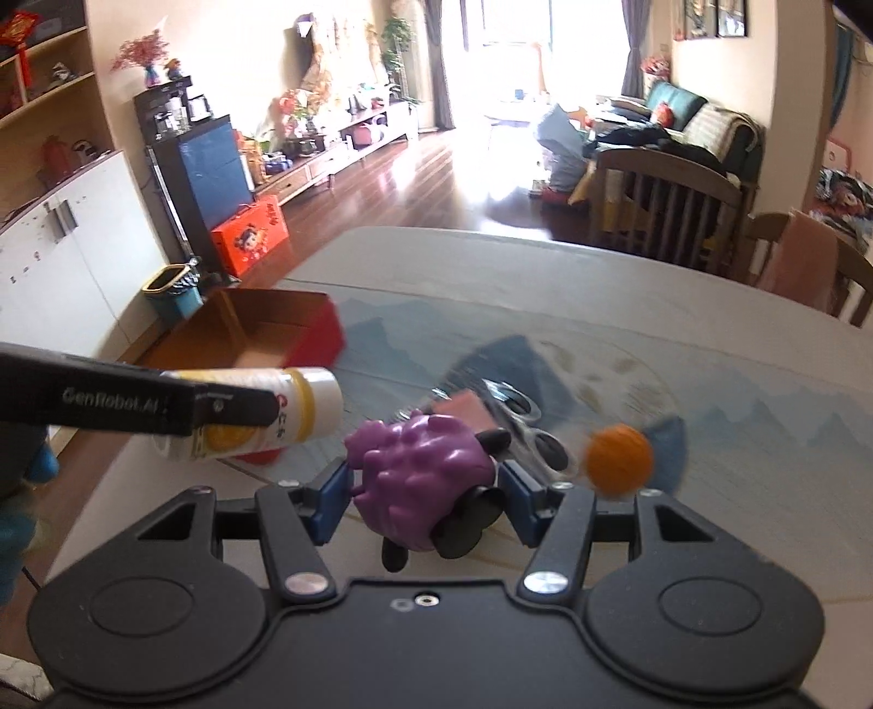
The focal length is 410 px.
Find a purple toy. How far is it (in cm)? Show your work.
Location: (419, 466)
Edges: (353, 497), (494, 473)
Size in pixels = sqrt((494 - 353)^2 + (497 - 473)^2) = 143 px
Physical size: about 4.6 cm
Distance from the camera = focal length * physical size / size in pixels = 410 * 4.6 / 143 = 13.2 cm
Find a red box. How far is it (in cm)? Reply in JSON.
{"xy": [256, 227], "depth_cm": 215.2}
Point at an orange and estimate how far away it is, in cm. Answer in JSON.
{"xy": [620, 458], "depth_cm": 26.6}
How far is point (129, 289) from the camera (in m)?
1.585
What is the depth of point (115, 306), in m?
1.526
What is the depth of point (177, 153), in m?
1.599
